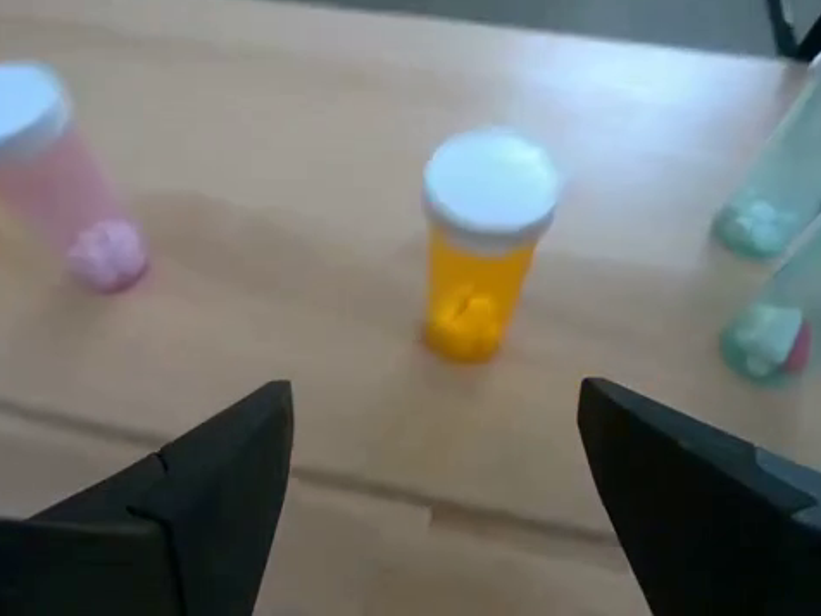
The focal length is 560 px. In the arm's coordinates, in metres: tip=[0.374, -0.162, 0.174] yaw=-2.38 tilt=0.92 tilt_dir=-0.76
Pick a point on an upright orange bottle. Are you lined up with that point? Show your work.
Upright orange bottle: at (483, 242)
Spot straight below the gripper: (443, 458)
Offset right in the picture ≈ 0.007 m
Offset up in the picture ≈ 0.022 m
Picture right, in the arm's axes = (cos(yaw), sin(yaw)) = (cos(-2.38), sin(-2.38)) = (-0.724, -0.690)
Picture up, in the arm's axes = (-sin(yaw), cos(yaw)) = (0.690, -0.724)
Move = offset right * picture right + offset up * picture up = 0.007 * (-0.724, -0.690) + 0.022 * (0.690, -0.724) = (0.010, -0.021) m
Target = tip + move = (0.374, -0.162) + (0.010, -0.021) = (0.384, -0.183) m
Distance to move = sqrt(0.010^2 + (-0.021)^2) = 0.023 m
Lined up (within 0.02 m)? 0.023 >= 0.02, so no
